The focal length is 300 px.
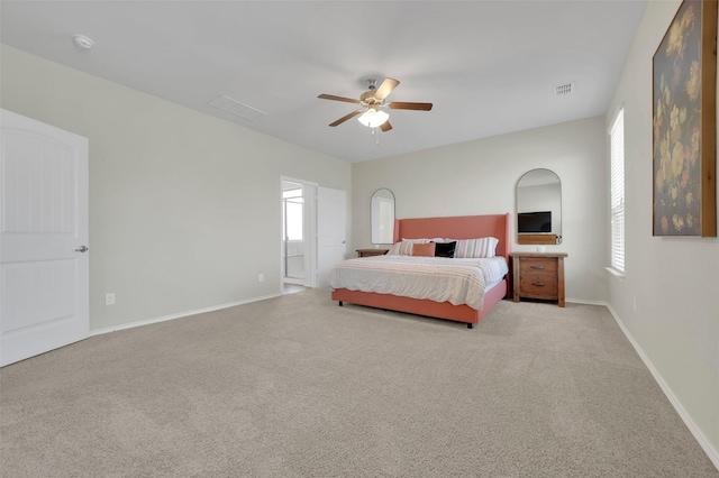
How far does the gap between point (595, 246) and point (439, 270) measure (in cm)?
264

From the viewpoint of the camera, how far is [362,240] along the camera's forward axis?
6660 mm

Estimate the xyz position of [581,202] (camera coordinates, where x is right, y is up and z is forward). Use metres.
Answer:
(3.27, 0.54, 4.35)

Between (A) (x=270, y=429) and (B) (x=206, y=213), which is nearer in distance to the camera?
(A) (x=270, y=429)

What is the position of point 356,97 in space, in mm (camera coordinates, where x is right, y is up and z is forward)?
(-34, 1706, 3549)

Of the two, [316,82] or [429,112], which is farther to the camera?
[429,112]

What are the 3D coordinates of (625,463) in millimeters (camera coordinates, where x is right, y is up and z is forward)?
(1143, -969, 1271)

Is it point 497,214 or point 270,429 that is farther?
point 497,214

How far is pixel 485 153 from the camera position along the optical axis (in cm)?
507

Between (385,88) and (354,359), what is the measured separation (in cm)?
244

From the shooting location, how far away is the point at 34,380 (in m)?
2.10

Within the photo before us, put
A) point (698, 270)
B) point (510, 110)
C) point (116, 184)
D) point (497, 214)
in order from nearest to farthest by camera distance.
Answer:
point (698, 270), point (116, 184), point (510, 110), point (497, 214)

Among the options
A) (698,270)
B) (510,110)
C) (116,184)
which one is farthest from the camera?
(510,110)

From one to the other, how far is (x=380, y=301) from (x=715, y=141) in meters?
3.10

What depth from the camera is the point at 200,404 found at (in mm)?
1771

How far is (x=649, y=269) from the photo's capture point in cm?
214

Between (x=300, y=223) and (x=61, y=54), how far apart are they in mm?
4973

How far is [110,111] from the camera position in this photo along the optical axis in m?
3.24

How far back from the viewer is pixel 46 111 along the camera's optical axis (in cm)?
283

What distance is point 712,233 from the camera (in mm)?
1294

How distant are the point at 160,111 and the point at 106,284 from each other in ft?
6.95

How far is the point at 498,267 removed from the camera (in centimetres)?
402

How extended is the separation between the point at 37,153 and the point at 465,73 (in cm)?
407
